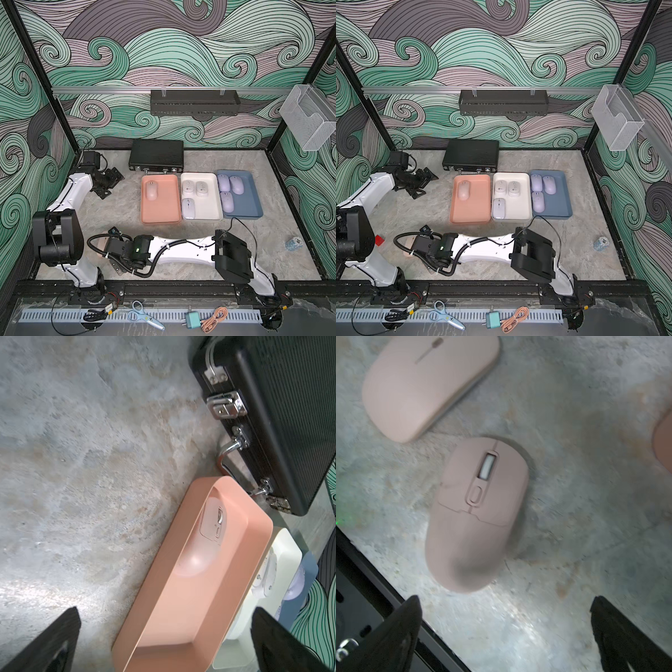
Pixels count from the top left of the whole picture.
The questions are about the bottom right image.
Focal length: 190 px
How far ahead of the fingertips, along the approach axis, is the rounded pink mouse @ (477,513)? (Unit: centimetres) 4.4 centimetres along the approach axis.
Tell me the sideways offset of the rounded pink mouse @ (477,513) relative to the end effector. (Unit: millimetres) Something like 16 millimetres to the left.
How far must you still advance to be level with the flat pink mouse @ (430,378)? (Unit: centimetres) Approx. 9.3 centimetres.
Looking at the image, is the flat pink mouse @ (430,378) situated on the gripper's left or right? Left!
